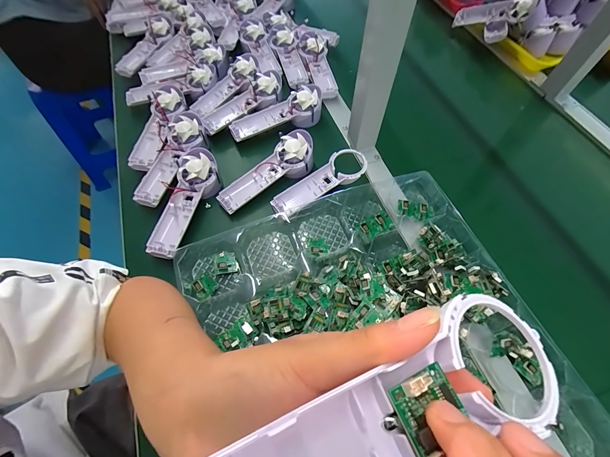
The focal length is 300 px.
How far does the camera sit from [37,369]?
0.23 metres

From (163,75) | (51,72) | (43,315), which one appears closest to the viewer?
(43,315)

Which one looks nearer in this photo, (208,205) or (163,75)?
(208,205)

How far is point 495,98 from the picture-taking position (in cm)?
78.8

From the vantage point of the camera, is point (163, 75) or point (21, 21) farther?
point (21, 21)

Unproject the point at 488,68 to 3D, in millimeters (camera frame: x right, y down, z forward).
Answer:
(458, -399, 739)

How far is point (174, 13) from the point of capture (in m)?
0.67

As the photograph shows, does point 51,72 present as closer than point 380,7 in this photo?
No

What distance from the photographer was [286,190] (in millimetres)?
473

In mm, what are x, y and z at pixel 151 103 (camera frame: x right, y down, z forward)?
(-276, -225, 533)

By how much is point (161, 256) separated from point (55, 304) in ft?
0.52

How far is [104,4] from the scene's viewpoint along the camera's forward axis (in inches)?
29.84

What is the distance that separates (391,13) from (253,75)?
0.30 m

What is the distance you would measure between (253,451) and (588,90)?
91.1cm

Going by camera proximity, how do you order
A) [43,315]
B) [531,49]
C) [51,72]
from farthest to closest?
[51,72] → [531,49] → [43,315]

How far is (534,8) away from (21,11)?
1.21 metres

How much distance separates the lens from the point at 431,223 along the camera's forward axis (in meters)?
0.42

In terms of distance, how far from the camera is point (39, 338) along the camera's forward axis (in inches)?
9.15

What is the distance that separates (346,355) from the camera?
125mm

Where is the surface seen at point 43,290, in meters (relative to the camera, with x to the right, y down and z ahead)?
(-0.224, 0.054, 0.254)

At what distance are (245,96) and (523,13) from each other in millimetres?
590

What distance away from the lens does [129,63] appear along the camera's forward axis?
58.8 centimetres

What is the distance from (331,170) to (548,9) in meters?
0.60
